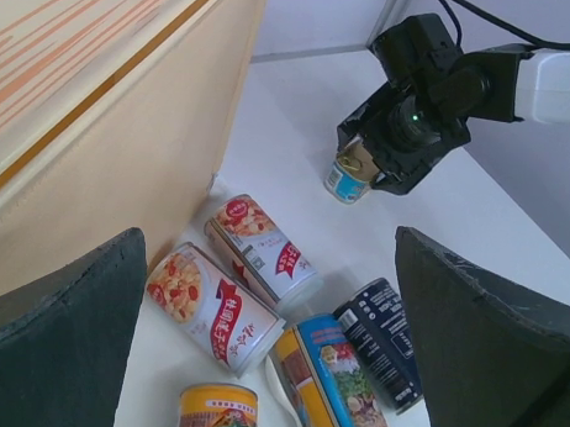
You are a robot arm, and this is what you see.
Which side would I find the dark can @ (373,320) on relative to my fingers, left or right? For the dark can @ (373,320), it's right.
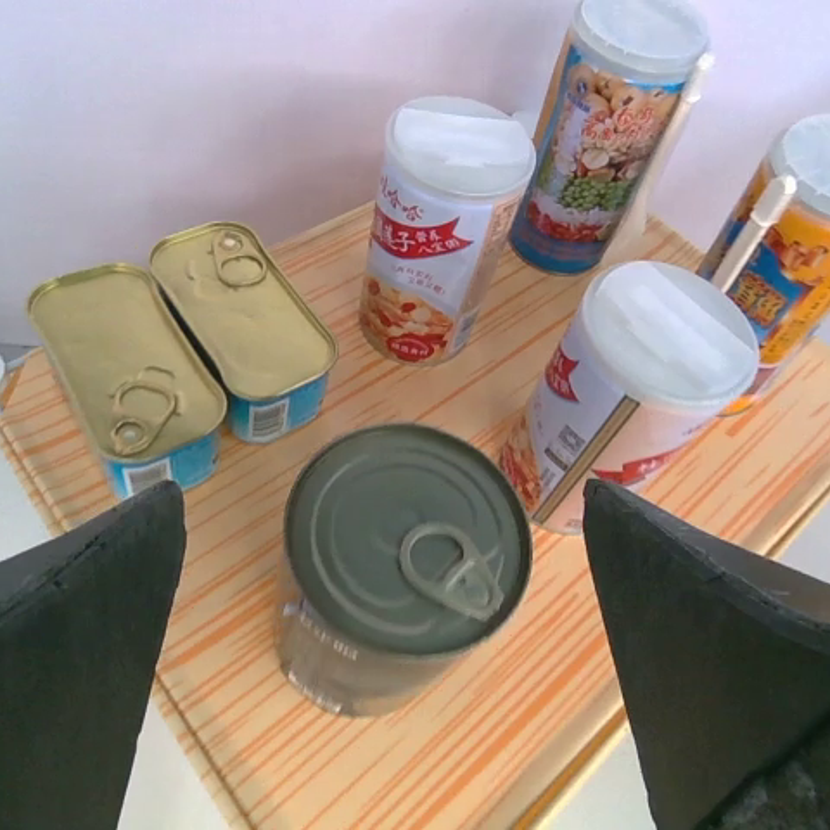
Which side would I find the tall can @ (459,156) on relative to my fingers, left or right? For the tall can @ (459,156), it's right.
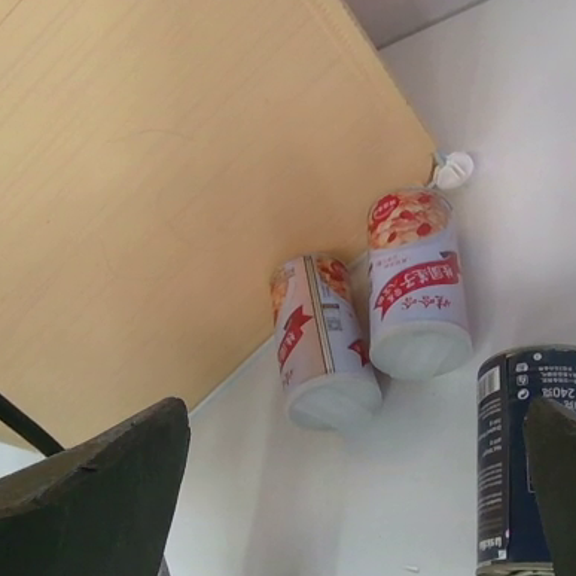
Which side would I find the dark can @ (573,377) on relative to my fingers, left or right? For the dark can @ (573,377), it's right.
